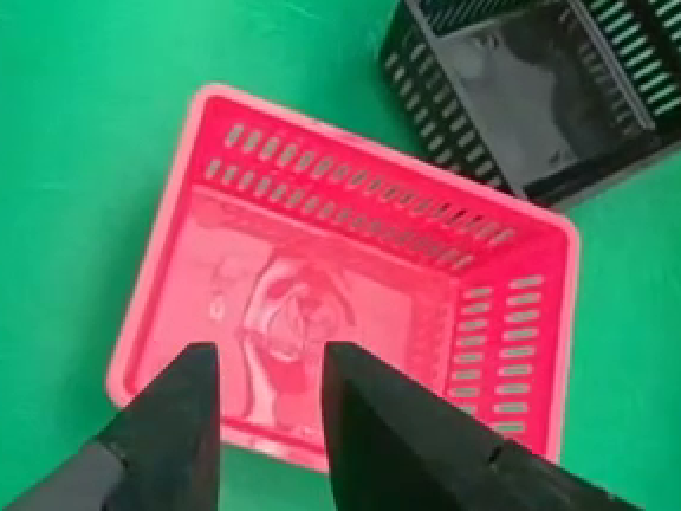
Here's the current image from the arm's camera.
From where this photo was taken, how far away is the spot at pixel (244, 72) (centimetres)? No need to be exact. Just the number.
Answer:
33
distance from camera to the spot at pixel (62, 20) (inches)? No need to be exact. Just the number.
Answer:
12
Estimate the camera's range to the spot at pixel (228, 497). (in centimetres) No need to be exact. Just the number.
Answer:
28
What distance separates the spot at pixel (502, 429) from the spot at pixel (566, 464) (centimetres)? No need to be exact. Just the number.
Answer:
7
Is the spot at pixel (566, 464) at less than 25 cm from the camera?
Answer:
no
